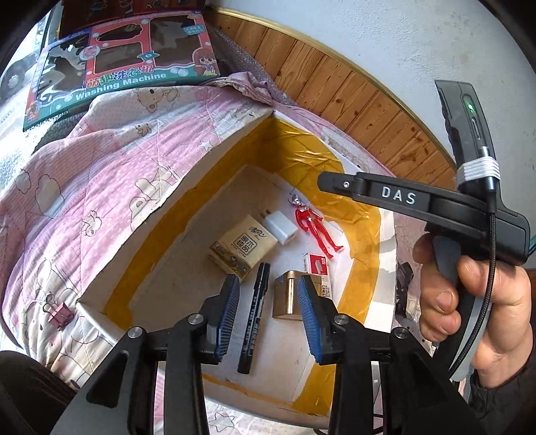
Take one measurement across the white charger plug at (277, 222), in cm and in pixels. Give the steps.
Actual span ≈ 4.8 cm
Edge pixels: (268, 213), (291, 237)
Span in the image = √((291 − 268)² + (237 − 213)²) = 33 px
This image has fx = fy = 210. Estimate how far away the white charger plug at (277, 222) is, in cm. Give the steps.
Distance = focal length × actual span ÷ span in the image = 210 × 4.8 ÷ 33 = 30.5 cm
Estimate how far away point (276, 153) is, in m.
0.305
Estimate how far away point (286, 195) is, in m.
0.350
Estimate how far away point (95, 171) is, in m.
0.223
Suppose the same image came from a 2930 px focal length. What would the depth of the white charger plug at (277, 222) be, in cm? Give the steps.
Distance = focal length × actual span ÷ span in the image = 2930 × 4.8 ÷ 33 = 426.2 cm
